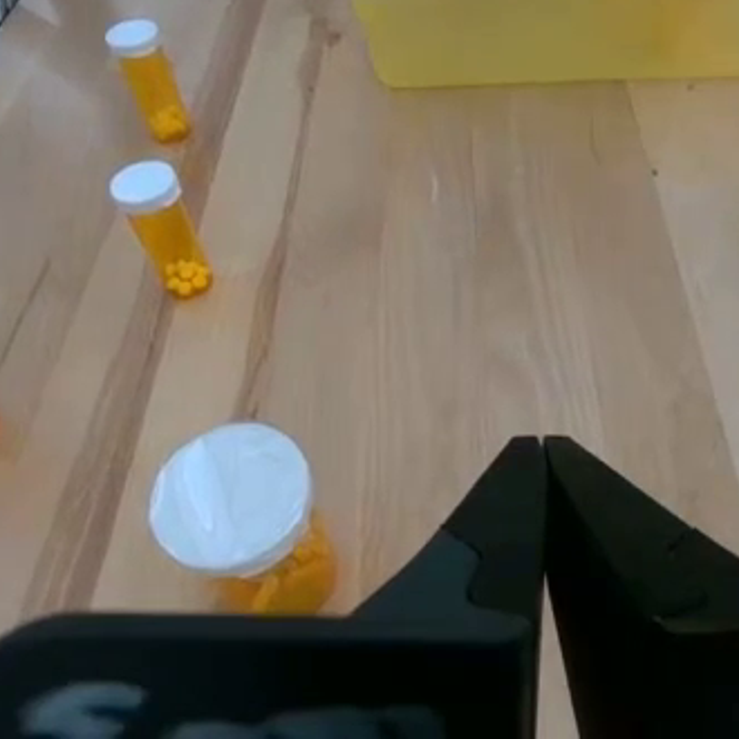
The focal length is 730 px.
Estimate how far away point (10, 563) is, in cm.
26.0
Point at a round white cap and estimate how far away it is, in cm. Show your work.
Pixel: (142, 182)
Edges: (110, 186), (180, 186)
Span in pixels = 180 - 110 = 70 px
Real span ≈ 2.8 cm
Depth = focal length × real span / span in pixels = 730 × 2.8 / 70 = 29.2 cm
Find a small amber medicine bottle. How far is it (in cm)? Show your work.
Pixel: (236, 529)
Edges: (165, 550), (309, 507)
Span in pixels = √((309 - 165)² + (550 - 507)²) = 150 px
Real span ≈ 3.9 cm
Depth = focal length × real span / span in pixels = 730 × 3.9 / 150 = 19.0 cm
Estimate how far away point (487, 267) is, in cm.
34.2
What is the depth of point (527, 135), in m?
0.405
